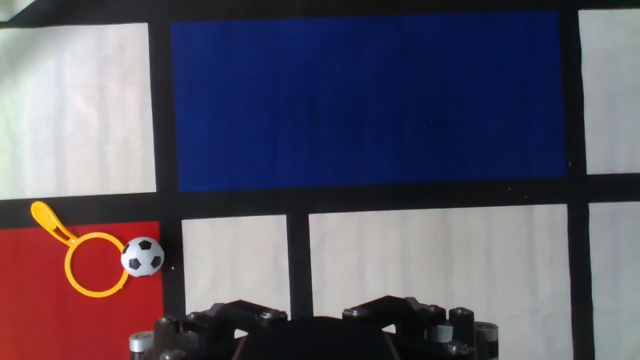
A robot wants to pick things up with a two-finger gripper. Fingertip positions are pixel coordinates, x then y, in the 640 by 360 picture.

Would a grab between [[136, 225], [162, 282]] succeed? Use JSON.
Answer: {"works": true}

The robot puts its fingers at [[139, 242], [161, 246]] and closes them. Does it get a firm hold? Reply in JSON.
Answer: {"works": false, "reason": "too_narrow"}

